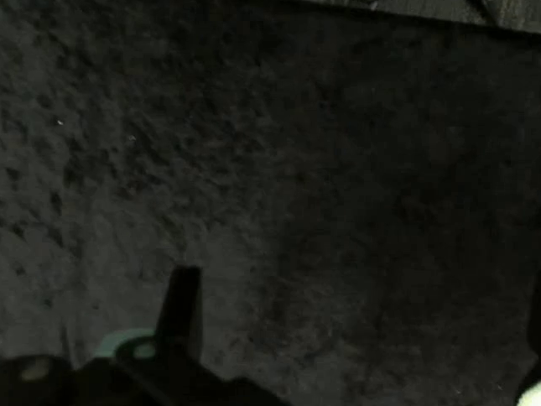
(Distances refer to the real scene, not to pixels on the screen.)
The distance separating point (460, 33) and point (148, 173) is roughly 167 millimeters.
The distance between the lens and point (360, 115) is 301 millimeters.
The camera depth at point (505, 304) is 307 millimeters.
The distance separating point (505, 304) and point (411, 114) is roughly 105 millimeters.
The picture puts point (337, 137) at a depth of 303 millimeters.
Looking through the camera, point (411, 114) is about 299 millimeters away.
